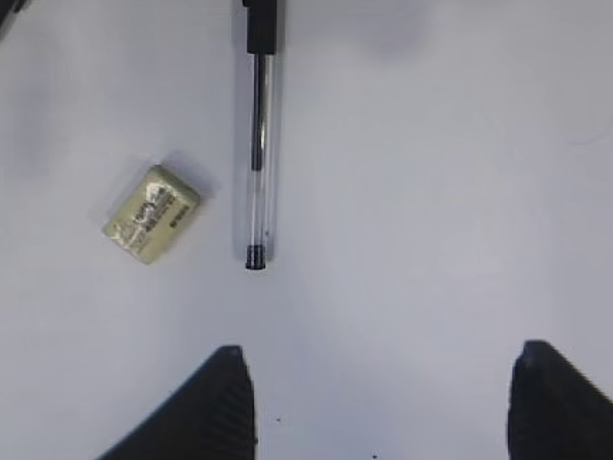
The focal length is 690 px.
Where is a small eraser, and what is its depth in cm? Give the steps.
Location: (156, 215)
Endpoints: (127, 250), (182, 180)
Apparent span = sqrt((182 - 127)^2 + (250 - 180)^2) = 89 px
True span: about 3.4 cm
Distance = focal length * true span / apparent span = 690 * 3.4 / 89 = 26.4 cm
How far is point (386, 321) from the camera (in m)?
0.284
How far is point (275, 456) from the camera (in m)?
0.300
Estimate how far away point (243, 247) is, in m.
0.278
